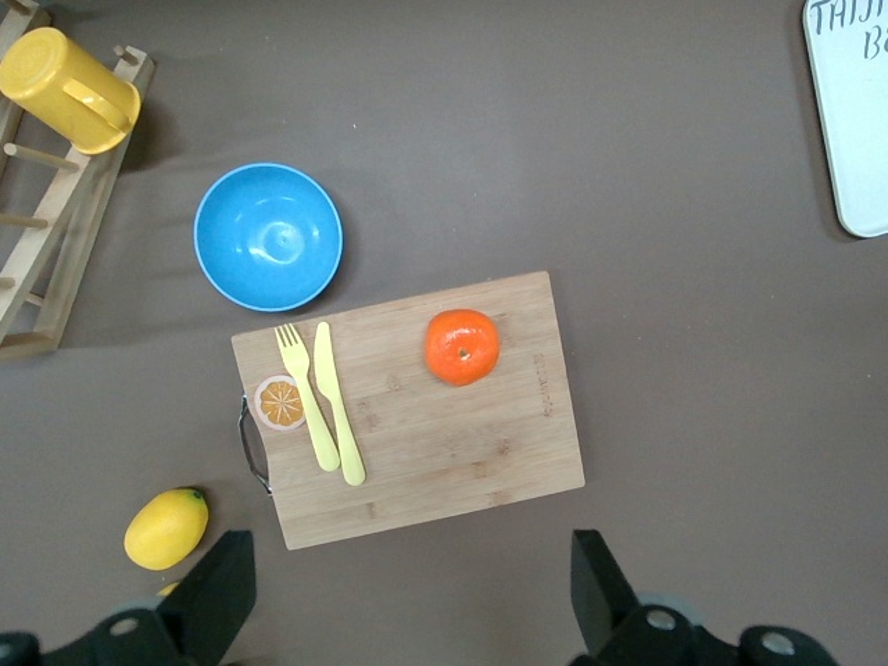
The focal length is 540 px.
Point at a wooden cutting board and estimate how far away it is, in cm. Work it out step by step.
Position in the image: (489, 443)
Edges: (263, 441), (566, 380)
Size in pixels = √((566 − 263)² + (441 − 380)²) = 309 px
Real size ≈ 32.2 cm
Depth = focal length × real size / size in pixels = 540 × 32.2 / 309 = 56.3 cm
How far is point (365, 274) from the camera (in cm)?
55.5
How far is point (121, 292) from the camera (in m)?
0.54
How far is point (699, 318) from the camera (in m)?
0.58
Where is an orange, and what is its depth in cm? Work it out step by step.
Position in the image: (461, 336)
Edges: (462, 310), (462, 385)
Size in pixels = 385 − 310 = 75 px
Real size ≈ 7.1 cm
Depth = focal length × real size / size in pixels = 540 × 7.1 / 75 = 51.1 cm
